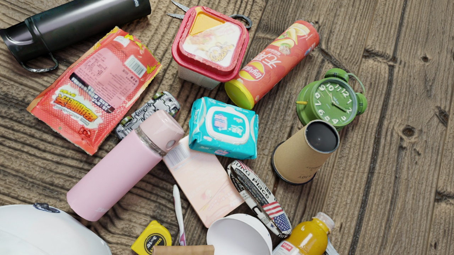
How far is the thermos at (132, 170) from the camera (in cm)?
52.3
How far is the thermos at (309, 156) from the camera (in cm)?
58.6
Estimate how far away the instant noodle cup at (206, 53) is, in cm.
58.3
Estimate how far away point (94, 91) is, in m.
0.524
